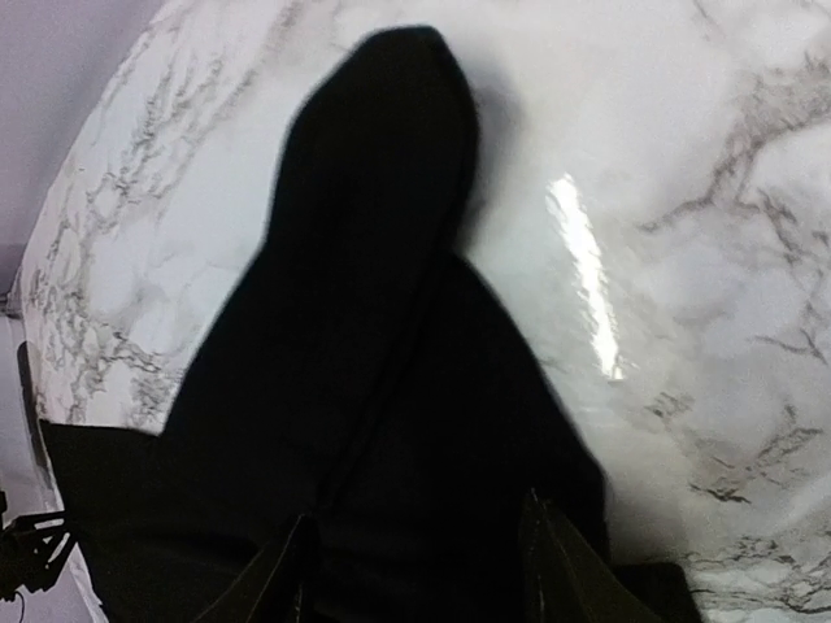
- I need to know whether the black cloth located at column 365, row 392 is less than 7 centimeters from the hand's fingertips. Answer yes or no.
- yes
